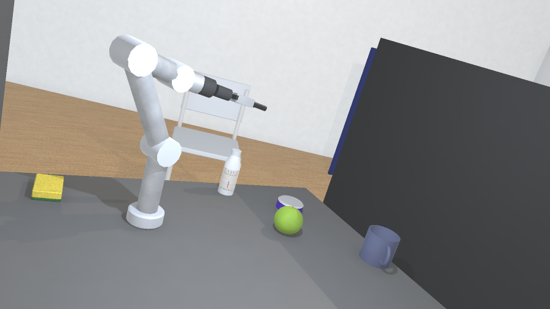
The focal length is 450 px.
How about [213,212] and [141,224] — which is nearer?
[141,224]

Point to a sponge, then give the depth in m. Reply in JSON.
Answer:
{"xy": [47, 187], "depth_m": 1.107}

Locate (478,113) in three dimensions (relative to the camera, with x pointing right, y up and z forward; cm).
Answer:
(56.4, 11.3, 126.0)

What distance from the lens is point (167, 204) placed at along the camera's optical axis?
4.138 feet

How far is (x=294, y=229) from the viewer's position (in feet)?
4.153

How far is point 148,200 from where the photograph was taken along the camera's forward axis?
1.097 m

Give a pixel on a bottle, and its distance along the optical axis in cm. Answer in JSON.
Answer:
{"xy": [230, 173], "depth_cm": 140.7}

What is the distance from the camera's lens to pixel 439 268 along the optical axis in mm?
1324

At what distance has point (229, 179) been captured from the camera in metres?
1.414

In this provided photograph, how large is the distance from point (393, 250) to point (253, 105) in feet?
1.814

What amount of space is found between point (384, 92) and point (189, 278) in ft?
3.098

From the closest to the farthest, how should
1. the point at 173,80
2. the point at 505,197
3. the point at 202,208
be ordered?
the point at 173,80
the point at 505,197
the point at 202,208

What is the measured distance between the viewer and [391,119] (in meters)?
1.528

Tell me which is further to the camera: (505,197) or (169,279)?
(505,197)

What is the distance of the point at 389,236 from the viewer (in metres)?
1.318

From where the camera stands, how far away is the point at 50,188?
1.108 m

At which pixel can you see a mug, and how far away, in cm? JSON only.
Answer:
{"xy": [379, 247], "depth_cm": 124.7}

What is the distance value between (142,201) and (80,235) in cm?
16.0

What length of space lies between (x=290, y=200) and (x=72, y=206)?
642 millimetres

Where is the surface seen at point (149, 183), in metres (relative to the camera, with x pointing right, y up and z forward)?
(-0.299, -0.070, 1.084)
